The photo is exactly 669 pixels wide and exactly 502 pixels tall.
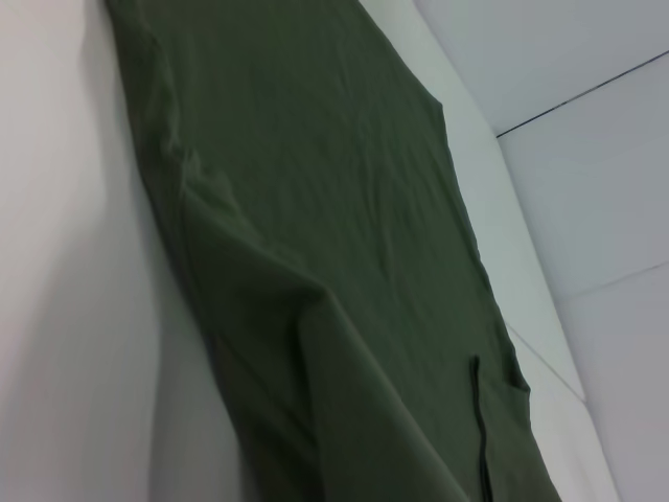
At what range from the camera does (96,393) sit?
7.77 inches

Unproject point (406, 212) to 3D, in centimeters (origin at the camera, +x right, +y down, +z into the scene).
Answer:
(6.6, -3.6, 53.1)

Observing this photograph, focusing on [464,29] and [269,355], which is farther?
[464,29]

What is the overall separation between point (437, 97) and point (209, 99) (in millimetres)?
608

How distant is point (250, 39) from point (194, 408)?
253 mm

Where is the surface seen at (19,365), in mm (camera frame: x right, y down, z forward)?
(-85, 31, 179)

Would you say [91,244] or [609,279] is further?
[609,279]

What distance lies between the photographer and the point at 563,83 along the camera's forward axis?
117.2 cm

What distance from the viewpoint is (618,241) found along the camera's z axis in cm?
104.2

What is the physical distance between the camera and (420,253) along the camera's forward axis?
20.53 inches

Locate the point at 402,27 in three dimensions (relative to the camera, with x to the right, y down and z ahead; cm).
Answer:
(10.1, -30.4, 85.4)

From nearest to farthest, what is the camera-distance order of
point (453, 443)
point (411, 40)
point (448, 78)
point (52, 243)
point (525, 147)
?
1. point (52, 243)
2. point (453, 443)
3. point (411, 40)
4. point (448, 78)
5. point (525, 147)

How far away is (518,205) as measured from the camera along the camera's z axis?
1154 millimetres

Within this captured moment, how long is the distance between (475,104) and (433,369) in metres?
0.84

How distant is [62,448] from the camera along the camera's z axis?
180 mm

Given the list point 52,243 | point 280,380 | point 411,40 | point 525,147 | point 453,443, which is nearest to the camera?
point 52,243

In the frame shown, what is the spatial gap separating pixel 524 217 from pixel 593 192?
119 millimetres

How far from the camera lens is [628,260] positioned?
102.0 cm

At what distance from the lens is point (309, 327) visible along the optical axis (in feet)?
0.90

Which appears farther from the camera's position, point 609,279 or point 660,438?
point 609,279

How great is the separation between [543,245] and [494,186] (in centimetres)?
18.2

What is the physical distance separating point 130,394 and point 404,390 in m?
0.21

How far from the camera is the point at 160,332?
0.760ft
